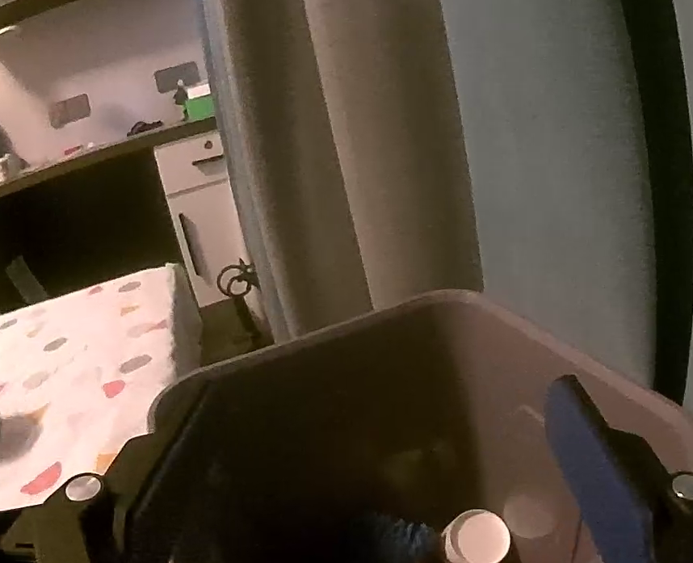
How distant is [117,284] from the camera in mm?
639

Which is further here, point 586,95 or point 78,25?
point 78,25

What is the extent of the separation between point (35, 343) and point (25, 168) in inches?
59.42

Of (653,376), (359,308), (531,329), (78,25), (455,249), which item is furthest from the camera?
(78,25)

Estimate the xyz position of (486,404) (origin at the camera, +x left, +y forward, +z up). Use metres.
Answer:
(-0.102, 0.351, -0.091)

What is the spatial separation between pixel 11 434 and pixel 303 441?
0.261m

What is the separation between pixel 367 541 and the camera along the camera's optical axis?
37.0 cm

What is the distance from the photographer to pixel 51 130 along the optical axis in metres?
1.678

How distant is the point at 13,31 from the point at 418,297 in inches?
80.50

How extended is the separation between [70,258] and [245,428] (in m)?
1.596

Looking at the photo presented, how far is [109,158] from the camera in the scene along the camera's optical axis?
1311 mm

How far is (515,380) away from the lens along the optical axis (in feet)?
1.016

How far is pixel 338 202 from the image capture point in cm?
45.0

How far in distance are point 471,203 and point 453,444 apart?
19.7 cm

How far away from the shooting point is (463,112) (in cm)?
28.2

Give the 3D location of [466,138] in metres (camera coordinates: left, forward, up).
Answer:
(-0.072, 0.290, 0.087)

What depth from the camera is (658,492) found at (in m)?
0.067

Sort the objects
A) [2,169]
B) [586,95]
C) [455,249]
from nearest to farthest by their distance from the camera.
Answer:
[586,95] < [455,249] < [2,169]

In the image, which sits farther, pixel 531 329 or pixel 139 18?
pixel 139 18

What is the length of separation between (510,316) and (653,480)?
239 millimetres

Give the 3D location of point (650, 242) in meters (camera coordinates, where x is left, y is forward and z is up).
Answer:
(-0.133, 0.190, 0.016)

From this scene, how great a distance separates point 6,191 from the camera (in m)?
1.233

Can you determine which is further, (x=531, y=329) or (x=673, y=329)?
(x=531, y=329)
